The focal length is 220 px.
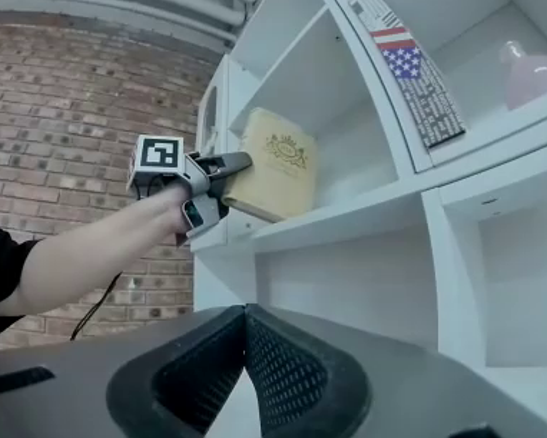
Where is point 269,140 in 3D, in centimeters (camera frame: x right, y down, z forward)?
(-0.5, -15.0, 40.1)

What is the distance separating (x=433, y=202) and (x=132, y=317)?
881 mm

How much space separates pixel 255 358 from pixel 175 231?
0.763 feet

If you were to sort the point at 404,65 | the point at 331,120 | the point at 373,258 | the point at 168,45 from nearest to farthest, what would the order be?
the point at 404,65, the point at 373,258, the point at 331,120, the point at 168,45

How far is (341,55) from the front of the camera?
1.133 feet

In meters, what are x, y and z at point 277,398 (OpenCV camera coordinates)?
(0.003, 0.076, 0.079)

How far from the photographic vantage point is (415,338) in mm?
392

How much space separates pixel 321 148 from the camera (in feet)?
1.920

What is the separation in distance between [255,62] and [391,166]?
22.69 inches

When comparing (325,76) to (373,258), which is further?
(373,258)

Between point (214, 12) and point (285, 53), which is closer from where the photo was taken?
point (285, 53)

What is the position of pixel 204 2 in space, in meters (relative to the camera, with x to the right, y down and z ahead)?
(-0.332, -1.140, 0.782)

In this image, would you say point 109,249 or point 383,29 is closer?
point 383,29

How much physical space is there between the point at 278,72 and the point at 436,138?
0.349 metres

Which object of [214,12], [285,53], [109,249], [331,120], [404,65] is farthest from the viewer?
[214,12]

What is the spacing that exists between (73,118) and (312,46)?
37.37 inches

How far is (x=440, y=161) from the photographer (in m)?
0.152

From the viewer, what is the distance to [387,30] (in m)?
0.173

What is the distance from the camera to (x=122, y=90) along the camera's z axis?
0.755m

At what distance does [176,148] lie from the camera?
10.71 inches

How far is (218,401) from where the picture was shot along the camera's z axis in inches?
3.22

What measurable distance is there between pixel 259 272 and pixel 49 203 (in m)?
0.846

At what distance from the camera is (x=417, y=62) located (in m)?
0.154
